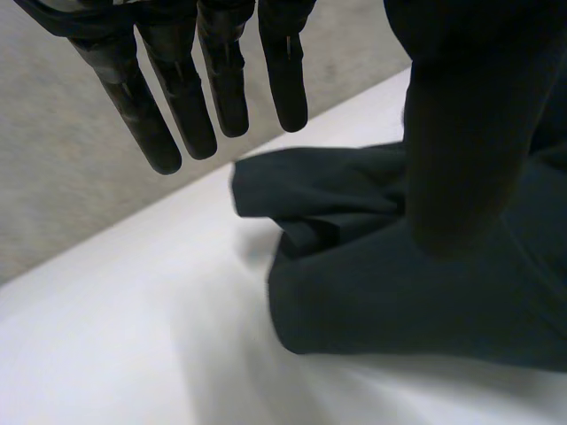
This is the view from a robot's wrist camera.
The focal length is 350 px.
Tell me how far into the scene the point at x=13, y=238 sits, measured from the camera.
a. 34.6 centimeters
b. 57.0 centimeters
b. 57.0 centimeters
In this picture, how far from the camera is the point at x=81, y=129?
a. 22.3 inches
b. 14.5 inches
a. 22.3 inches
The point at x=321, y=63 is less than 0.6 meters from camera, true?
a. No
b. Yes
a. No
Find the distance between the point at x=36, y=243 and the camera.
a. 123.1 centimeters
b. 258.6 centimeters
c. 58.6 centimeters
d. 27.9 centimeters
c. 58.6 centimeters
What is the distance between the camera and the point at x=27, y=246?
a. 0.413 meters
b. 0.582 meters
b. 0.582 meters
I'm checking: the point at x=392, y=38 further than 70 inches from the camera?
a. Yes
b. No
b. No
